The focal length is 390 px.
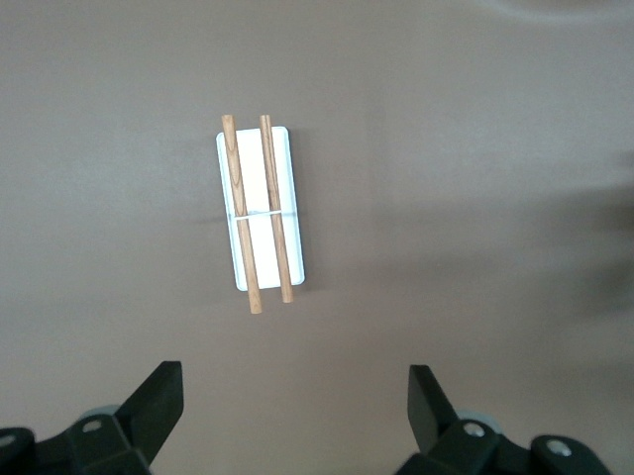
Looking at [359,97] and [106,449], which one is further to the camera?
[359,97]

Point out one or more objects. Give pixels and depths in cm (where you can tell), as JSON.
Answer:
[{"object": "thin white crossbar", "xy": [264, 214]}, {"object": "brown matte table cover", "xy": [475, 197], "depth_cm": 61.2}]

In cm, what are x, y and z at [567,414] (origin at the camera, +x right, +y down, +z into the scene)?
(43.8, 30.6, 67.4)

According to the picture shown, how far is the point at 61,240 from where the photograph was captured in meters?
0.58

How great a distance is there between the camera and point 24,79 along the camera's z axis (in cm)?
54.3

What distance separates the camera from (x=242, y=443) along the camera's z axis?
0.64 m

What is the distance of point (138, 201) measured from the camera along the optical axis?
57.7 centimetres

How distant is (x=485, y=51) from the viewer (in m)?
0.58

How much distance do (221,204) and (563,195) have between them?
54.9 centimetres

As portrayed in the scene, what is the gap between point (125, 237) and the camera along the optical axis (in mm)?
582

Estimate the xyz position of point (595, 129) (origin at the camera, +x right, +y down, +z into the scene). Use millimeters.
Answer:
(443, -181, 611)

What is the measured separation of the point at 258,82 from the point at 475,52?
0.33m

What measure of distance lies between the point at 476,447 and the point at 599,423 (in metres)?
0.79

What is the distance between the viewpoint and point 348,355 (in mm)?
632

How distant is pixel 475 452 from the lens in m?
0.10

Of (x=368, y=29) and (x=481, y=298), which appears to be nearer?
(x=368, y=29)

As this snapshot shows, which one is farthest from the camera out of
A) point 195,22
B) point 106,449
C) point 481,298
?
point 481,298

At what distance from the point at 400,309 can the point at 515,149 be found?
0.31m
